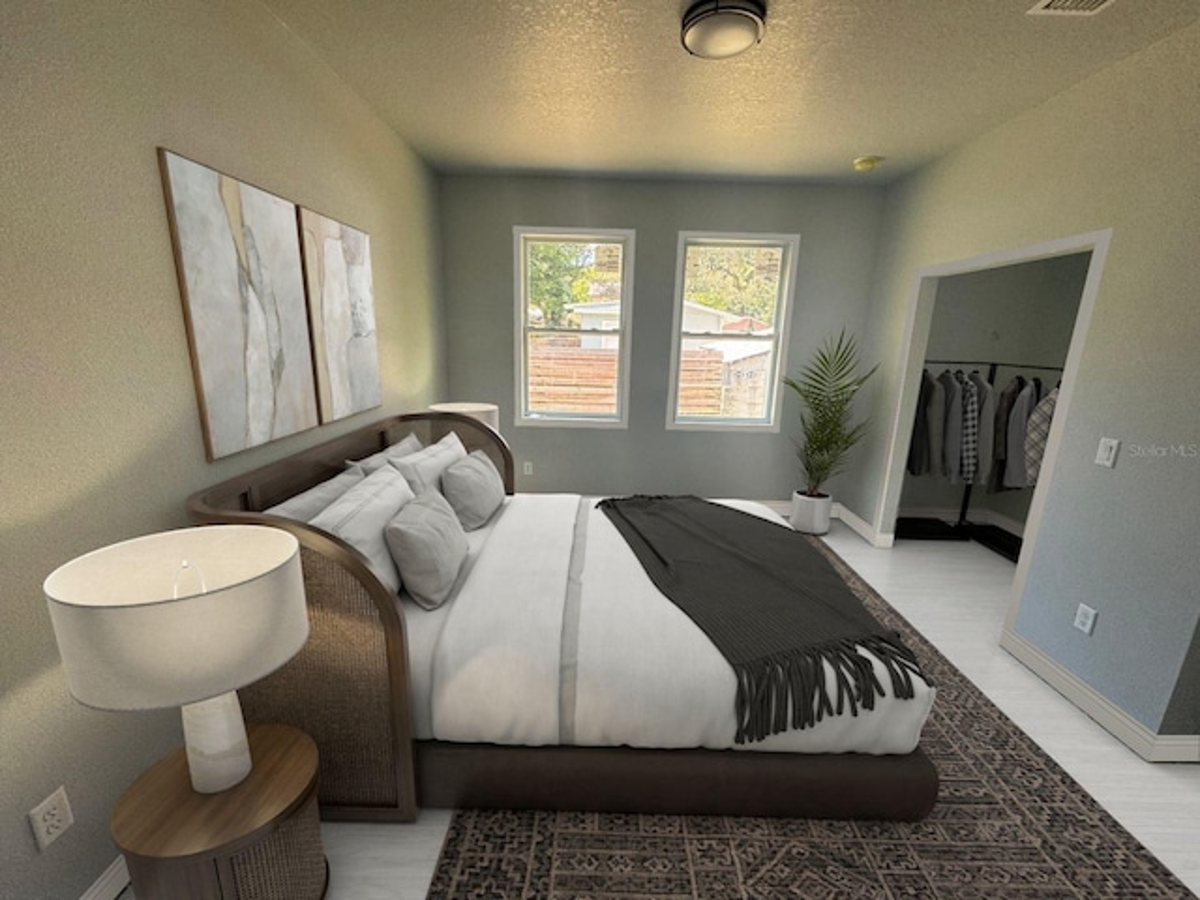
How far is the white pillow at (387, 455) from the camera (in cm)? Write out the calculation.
Opposite edges: (348, 472), (419, 439)
True span ≈ 38.8 cm
Span in pixels = √((419 − 348)² + (472 − 439)²) = 78 px
Focal length ≈ 500 px
Distance from the camera = focal length × true span / span in pixels = 500 × 38.8 / 78 = 248.7 cm
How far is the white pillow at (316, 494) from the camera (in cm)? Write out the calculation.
Opposite edges: (268, 514), (359, 469)
True span ≈ 35.8 cm
Span in pixels = √((359 − 268)² + (514 − 469)²) = 102 px
Distance from the camera = focal length × true span / span in pixels = 500 × 35.8 / 102 = 175.5 cm
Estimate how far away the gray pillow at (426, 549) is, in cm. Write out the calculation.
Opposite edges: (405, 505), (450, 595)
True span ≈ 34.1 cm
Span in pixels = √((450 − 405)² + (595 − 505)²) = 101 px
Distance from the camera = focal length × true span / span in pixels = 500 × 34.1 / 101 = 168.8 cm
